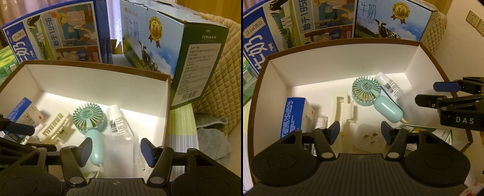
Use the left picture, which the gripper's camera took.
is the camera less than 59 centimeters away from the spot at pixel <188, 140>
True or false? True
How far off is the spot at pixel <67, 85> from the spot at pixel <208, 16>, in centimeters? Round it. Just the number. 42
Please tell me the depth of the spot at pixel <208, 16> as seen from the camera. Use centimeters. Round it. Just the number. 27
